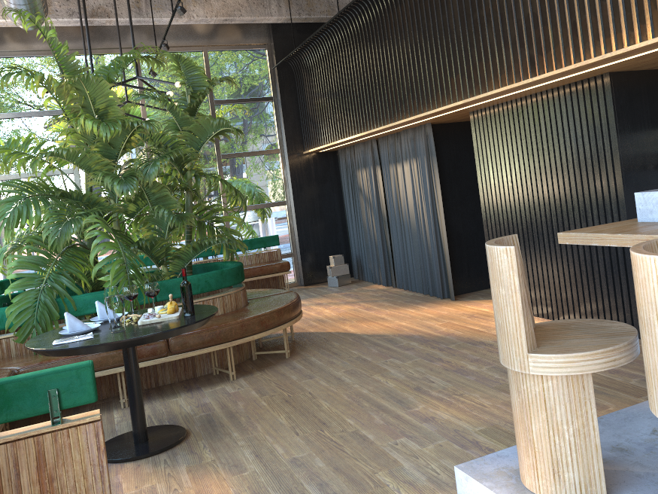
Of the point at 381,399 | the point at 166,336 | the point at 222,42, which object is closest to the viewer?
the point at 166,336

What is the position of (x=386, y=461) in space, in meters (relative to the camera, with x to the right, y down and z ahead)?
(0.30, 1.09, 3.51)

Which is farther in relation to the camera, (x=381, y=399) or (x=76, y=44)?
(x=76, y=44)

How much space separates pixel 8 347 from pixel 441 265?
438cm

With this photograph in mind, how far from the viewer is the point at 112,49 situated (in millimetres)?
9574

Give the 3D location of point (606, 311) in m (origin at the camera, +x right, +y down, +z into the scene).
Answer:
(2.21, 0.52, 5.21)

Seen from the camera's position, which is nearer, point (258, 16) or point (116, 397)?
point (116, 397)

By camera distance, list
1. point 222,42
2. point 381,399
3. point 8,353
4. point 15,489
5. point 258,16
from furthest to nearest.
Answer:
point 222,42
point 258,16
point 8,353
point 381,399
point 15,489

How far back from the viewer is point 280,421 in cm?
440

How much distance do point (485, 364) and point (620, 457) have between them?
6.95 feet

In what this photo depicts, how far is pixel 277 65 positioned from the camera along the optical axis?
9.53 metres

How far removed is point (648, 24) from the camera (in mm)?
3769

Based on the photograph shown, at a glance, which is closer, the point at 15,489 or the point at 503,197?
the point at 15,489

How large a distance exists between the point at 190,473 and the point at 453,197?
4854 mm

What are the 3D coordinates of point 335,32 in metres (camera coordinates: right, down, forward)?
(0.08, -2.72, 8.31)

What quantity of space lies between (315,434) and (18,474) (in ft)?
5.66

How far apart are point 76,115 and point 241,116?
4233 millimetres

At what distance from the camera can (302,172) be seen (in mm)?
10359

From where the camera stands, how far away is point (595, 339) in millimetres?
2510

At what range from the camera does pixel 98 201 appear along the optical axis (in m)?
6.20

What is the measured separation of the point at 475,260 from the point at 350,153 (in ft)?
9.73

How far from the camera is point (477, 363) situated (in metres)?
4.97

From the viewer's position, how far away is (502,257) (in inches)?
98.1
